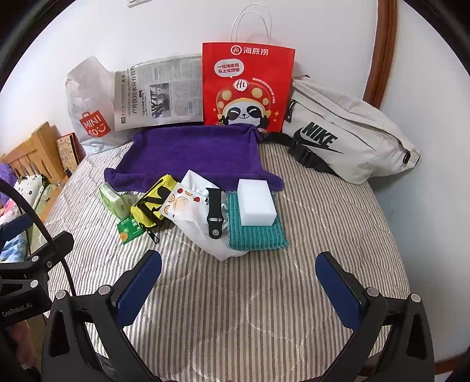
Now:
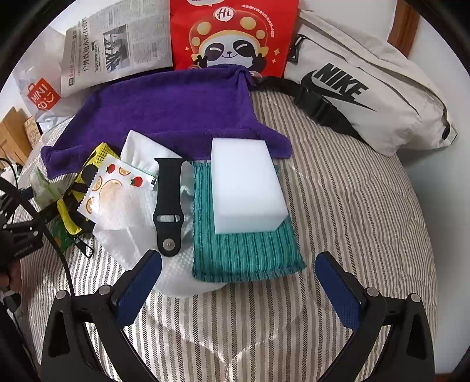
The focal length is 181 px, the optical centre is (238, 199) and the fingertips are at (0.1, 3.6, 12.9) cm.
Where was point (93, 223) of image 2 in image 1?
[167, 220]
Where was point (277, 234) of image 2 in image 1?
[272, 228]
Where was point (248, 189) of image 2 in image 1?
[257, 204]
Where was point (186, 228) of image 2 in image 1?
[225, 225]
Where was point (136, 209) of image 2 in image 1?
[197, 213]
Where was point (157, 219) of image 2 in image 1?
[209, 219]
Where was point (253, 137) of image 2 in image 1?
[260, 179]
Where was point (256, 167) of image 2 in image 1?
[262, 195]
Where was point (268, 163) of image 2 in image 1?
[268, 194]
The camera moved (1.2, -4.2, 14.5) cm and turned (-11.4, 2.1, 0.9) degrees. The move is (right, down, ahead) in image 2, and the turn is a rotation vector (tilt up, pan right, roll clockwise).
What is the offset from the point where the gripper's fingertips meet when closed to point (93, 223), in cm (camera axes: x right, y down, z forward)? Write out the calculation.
Same point in image 1: (167, 220)
Lens distortion: too large to triangulate
Depth ~ 13.9 cm
Right of the camera ~ -14.8 cm
Down from the camera ~ 2.5 cm
From the fingertips = (right, down, depth) - fingertips = (-14.8, 2.5, 13.9) - (0.1, 3.6, 12.9) = (-14.9, -1.1, 1.0) cm
Between the fingers? no
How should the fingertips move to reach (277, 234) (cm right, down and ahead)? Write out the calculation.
Same point in image 1: (272, 228)
Lens distortion: small
With the camera's turn undone = (272, 228) rotated by (11.4, -2.1, -0.9) degrees = (265, 191)
Shift in y = 191 - 234 = -43 px
Pixels from centre = 191 - 199 = -8 px
Depth = (focal length * move down - pixels from centre * move ahead) / shift = (181 * (-4.2) - (-8) * 14.5) / (-43) = (-760.2 - (-116)) / (-43) = -644.2 / (-43) = 15.0 cm
Right of the camera = (x - centre x) * depth / focal length = (277 - 238) * 15.0 / 181 = 3.2 cm
Down from the camera = (y - centre y) * depth / focal length = (234 - 199) * 15.0 / 181 = 2.9 cm
From the fingertips = (right, down, depth) - fingertips = (3.2, 2.9, 15.0) - (0.1, 3.6, 12.9) = (3.1, -0.7, 2.1) cm
Between the fingers? no
